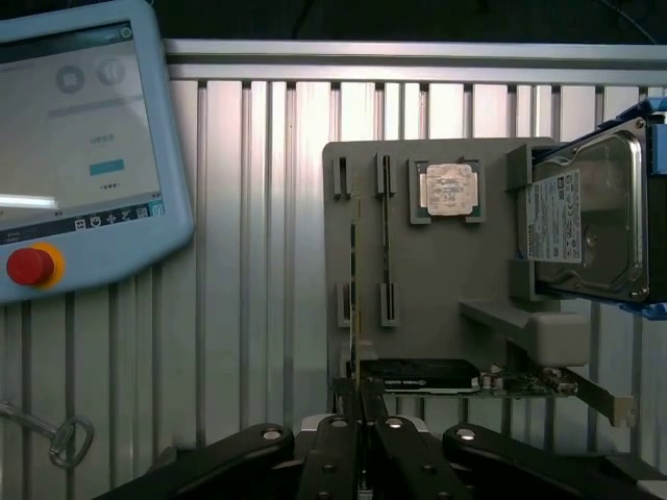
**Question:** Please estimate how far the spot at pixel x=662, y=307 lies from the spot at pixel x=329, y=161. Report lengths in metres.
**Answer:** Roughly 0.255 m in a straight line.

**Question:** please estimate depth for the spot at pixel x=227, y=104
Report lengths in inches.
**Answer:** That's 14.5 in.

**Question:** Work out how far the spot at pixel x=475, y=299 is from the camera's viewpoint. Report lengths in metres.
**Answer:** Depth: 0.361 m.

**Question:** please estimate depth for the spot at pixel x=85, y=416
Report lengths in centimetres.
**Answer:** Close to 36.9 cm.

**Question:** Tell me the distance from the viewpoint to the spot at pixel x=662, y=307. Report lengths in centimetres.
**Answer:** Somewhere near 20.8 cm.

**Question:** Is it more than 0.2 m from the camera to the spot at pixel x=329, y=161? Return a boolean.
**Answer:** True

